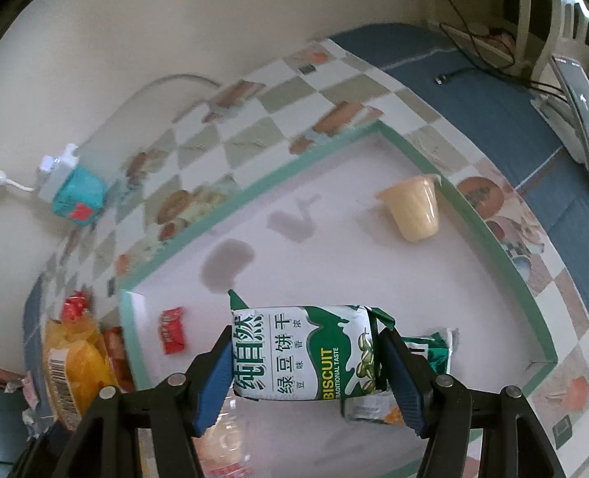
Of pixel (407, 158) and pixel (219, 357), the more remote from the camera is pixel (407, 158).
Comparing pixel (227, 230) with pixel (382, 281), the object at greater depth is pixel (227, 230).
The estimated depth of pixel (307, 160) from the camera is 19.9 centimetres.
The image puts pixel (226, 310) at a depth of 19.2 centimetres.
